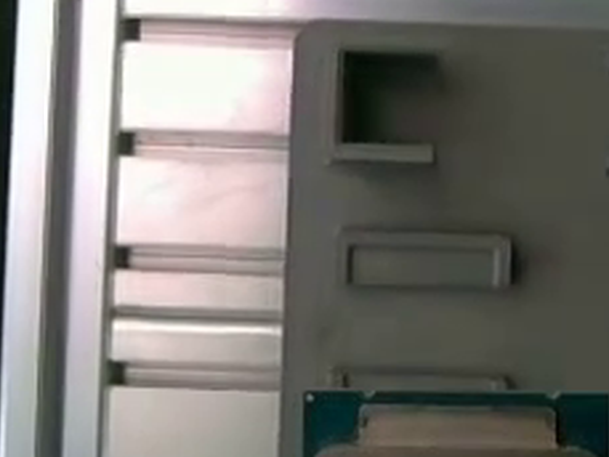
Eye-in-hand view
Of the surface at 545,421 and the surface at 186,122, the surface at 545,421 is higher.
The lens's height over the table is 0.369 m.
